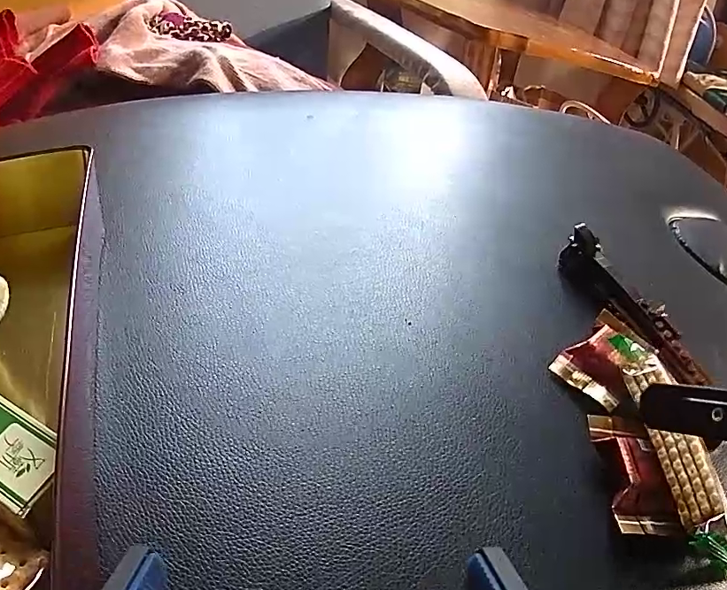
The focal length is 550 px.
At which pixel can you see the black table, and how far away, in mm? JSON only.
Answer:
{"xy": [326, 340], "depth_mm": 253}

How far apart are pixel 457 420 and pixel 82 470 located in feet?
0.503

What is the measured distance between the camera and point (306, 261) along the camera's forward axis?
297mm

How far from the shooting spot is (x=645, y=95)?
1.514 m

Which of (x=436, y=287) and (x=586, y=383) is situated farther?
(x=436, y=287)

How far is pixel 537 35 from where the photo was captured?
938mm

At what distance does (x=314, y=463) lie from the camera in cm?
20.1

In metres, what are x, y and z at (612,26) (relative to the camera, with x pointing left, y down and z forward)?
(-0.733, -0.824, 1.351)

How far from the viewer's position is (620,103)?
1138mm

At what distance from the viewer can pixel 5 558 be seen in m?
0.119

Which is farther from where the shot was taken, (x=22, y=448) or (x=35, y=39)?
(x=35, y=39)

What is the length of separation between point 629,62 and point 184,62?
95.3 cm

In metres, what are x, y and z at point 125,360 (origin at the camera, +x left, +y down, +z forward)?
(0.105, 0.026, 0.222)

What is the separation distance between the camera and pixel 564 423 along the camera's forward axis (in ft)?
0.791

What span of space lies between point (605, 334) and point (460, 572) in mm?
154

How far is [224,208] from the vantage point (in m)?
0.325

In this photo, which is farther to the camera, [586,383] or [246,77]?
[246,77]

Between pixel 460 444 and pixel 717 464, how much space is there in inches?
6.16
